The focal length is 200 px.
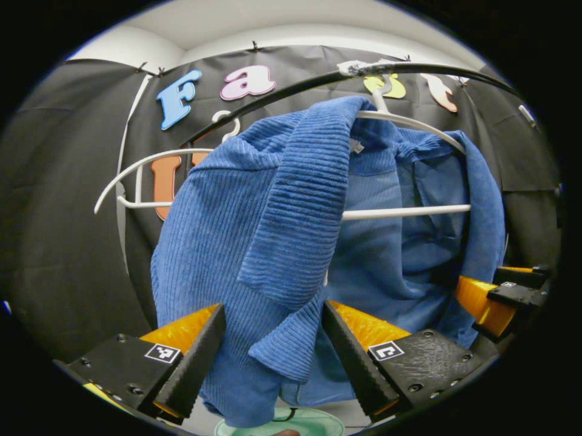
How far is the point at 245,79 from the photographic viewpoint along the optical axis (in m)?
0.556

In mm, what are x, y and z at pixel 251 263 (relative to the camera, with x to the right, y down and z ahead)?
(-22, 30, 107)

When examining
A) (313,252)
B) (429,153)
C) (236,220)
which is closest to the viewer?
(313,252)

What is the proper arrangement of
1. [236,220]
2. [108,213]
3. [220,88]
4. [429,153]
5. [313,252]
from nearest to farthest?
[313,252], [236,220], [429,153], [108,213], [220,88]

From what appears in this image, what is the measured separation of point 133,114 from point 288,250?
102.3cm

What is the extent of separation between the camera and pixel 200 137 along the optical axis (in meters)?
0.333

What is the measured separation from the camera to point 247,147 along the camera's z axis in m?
0.119

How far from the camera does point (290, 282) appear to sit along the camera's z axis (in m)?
0.099

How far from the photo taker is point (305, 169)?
0.095m

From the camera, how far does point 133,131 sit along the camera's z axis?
1.804 ft

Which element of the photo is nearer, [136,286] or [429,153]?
[429,153]

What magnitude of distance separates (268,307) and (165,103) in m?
0.939

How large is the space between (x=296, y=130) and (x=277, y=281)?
0.331 ft

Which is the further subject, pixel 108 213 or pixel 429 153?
pixel 108 213

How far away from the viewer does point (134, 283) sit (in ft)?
1.977

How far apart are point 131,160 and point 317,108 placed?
82.5 centimetres

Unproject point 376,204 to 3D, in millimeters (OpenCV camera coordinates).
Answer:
(76, -13, 161)

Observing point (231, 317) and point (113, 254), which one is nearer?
point (231, 317)

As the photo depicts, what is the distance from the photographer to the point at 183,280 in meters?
0.107

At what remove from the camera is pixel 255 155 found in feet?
0.374

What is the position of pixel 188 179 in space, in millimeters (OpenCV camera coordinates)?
(-73, -32, 124)

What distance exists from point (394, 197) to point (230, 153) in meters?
0.145
